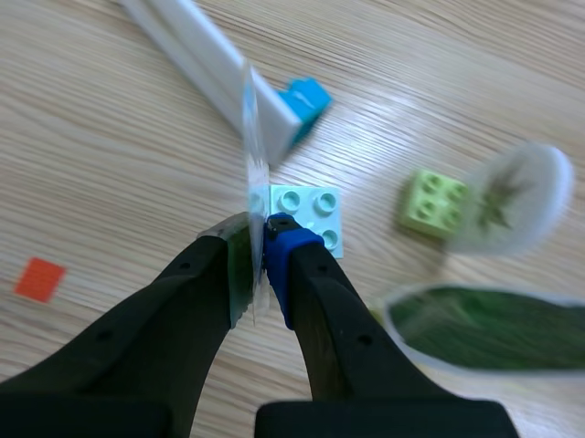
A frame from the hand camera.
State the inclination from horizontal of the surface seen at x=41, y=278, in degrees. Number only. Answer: 0
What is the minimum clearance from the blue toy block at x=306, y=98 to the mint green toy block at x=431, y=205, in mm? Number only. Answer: 66
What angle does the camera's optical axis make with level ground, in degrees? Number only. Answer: 77
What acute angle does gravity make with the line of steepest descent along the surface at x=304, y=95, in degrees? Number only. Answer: 85
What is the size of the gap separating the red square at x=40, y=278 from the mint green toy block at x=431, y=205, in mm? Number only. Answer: 192
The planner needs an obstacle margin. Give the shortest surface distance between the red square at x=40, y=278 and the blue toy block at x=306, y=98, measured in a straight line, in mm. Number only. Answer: 141
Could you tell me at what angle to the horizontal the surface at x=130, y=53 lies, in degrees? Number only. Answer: 0
